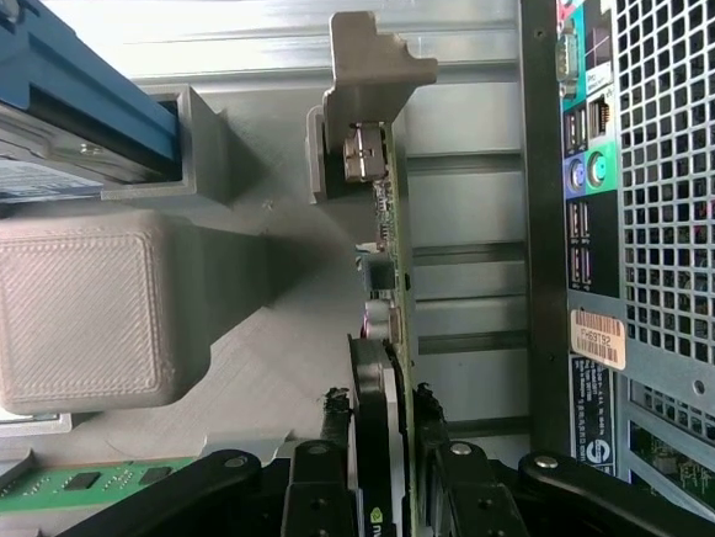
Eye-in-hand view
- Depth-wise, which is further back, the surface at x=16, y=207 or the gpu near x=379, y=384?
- The surface at x=16, y=207.
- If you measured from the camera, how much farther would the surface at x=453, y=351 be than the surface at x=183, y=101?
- 0.052 m.
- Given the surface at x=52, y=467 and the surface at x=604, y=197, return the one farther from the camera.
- The surface at x=52, y=467.
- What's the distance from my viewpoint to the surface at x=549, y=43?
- 0.193 m.
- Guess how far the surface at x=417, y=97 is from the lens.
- 0.212 m.
